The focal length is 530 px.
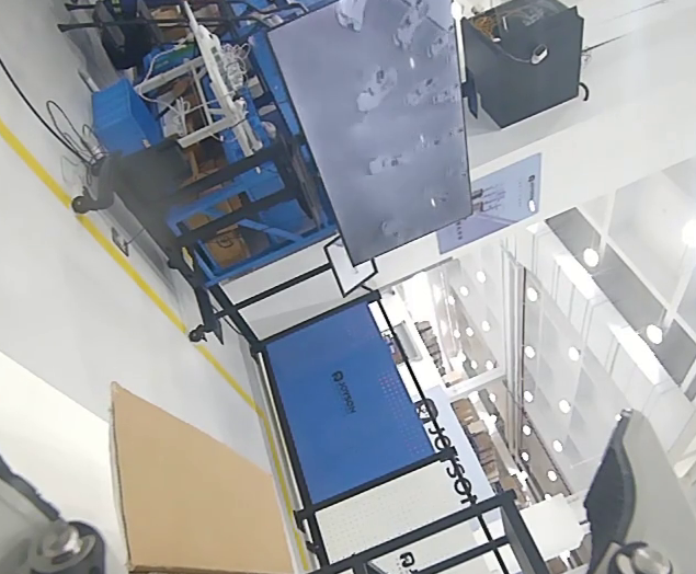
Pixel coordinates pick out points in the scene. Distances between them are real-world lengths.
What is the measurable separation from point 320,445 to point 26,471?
3.227 meters

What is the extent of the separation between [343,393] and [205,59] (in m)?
2.189

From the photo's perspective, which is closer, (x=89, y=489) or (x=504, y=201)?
(x=89, y=489)

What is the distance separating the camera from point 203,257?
11.441ft

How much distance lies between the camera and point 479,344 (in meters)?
8.123

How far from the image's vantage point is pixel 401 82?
2.656 metres

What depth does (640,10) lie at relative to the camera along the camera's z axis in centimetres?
399.3

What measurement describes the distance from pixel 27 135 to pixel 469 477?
9.949ft

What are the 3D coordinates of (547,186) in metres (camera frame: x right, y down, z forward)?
(1.493, -0.743, 4.073)

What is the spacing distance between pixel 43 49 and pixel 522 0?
9.455 feet

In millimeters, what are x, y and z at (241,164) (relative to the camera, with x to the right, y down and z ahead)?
(-540, -610, 2853)

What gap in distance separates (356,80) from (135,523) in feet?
8.280

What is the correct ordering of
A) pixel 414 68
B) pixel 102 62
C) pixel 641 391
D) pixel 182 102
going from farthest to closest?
pixel 641 391
pixel 102 62
pixel 182 102
pixel 414 68

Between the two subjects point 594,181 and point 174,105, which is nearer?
point 174,105

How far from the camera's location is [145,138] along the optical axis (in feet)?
10.113

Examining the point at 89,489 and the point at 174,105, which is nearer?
the point at 89,489

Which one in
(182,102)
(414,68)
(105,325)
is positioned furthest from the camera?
(182,102)

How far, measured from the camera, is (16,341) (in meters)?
1.553

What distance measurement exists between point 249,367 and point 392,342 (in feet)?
3.579

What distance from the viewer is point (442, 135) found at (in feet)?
9.624

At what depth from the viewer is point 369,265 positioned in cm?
361.9

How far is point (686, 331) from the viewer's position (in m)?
7.562

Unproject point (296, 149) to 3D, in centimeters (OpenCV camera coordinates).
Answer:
(-25.8, -67.9, 282.7)
